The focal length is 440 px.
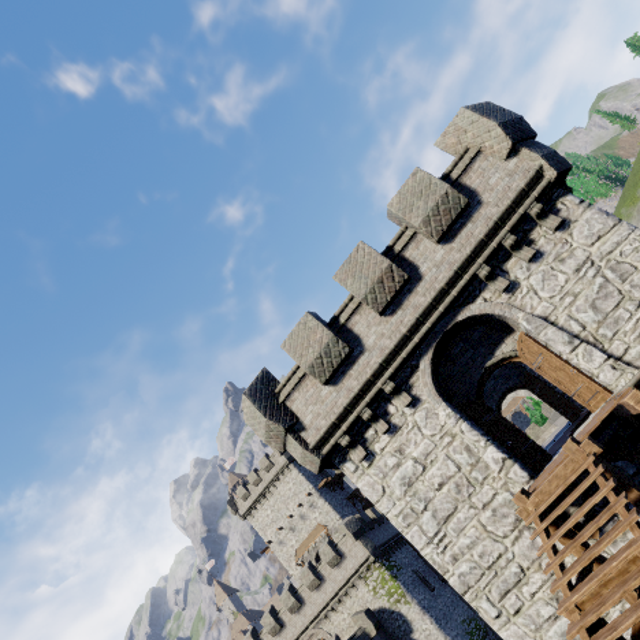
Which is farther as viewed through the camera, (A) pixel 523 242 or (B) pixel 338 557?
(B) pixel 338 557

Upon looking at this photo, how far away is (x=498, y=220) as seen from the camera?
11670mm

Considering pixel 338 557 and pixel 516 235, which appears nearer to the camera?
pixel 516 235

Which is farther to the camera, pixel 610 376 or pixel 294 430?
pixel 294 430

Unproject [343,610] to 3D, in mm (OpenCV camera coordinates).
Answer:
(2200, 25929, 36384)

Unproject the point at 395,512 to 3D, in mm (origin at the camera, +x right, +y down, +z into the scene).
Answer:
(2096, 5254, 11358)

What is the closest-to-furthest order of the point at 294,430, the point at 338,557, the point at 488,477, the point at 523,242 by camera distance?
1. the point at 488,477
2. the point at 523,242
3. the point at 294,430
4. the point at 338,557

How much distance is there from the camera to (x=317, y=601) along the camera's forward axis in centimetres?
3725

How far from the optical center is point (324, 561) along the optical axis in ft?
123

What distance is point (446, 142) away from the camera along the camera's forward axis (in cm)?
1312

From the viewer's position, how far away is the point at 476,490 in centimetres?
1062

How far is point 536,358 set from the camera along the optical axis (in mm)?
11526

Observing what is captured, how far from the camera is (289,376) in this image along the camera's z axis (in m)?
13.4

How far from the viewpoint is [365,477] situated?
12.0 m

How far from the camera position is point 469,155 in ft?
40.9

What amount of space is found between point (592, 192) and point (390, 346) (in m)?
78.0

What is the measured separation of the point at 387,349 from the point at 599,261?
5686mm

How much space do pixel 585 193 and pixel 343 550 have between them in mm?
74212

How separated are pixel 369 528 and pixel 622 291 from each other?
114 ft

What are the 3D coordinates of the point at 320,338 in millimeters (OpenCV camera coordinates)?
(59, 575, 12592)

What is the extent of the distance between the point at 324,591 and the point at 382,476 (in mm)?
32502

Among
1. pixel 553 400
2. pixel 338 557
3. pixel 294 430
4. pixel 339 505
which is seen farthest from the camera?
pixel 339 505

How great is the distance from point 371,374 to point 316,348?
1.74 m
